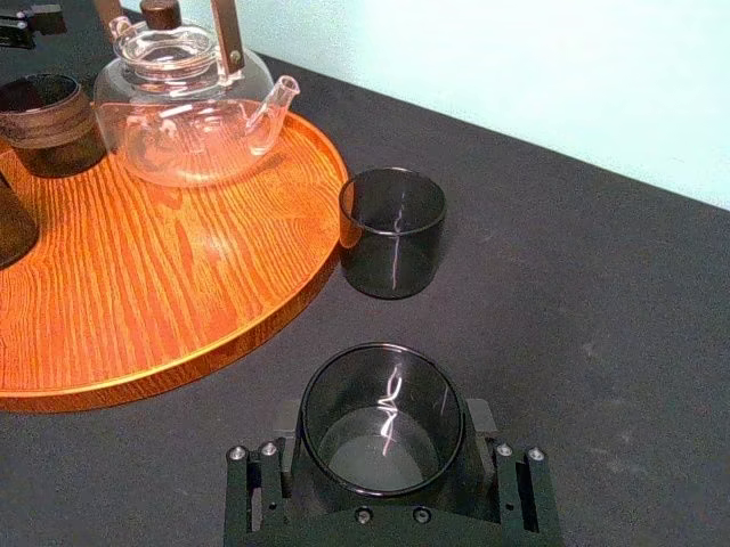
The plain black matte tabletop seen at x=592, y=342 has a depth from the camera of 27.2 cm.
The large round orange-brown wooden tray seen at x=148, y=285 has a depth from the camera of 29.4 cm.
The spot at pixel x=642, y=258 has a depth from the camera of 32.2 cm.
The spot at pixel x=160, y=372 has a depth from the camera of 23.3 cm.
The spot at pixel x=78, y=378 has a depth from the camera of 24.5 cm.
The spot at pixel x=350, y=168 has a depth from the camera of 39.3 cm.
